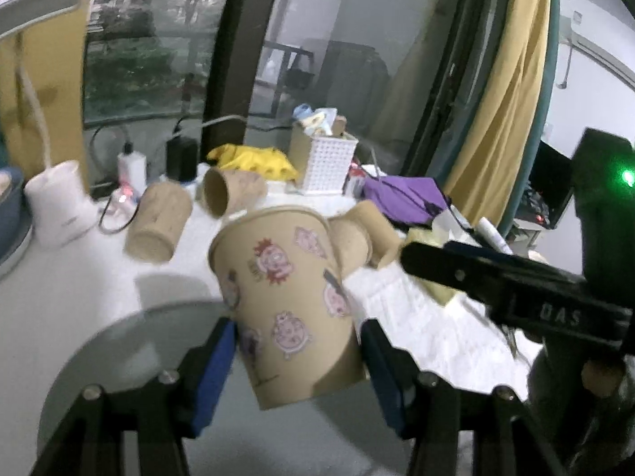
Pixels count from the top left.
straight-line distance the grey round mat located at column 127, row 370 to the yellow bag located at column 252, row 161:
353 millimetres.
true width of the cup located at column 284, row 307:
49 millimetres.
depth to the grey round mat located at column 127, row 370:
186 millimetres.
nearer to lens (the cup located at column 284, row 307 / the white woven basket located at column 325, row 163):
The cup.
shallower of the purple cloth located at column 406, row 193 and the yellow bag located at column 252, row 161:
The yellow bag.
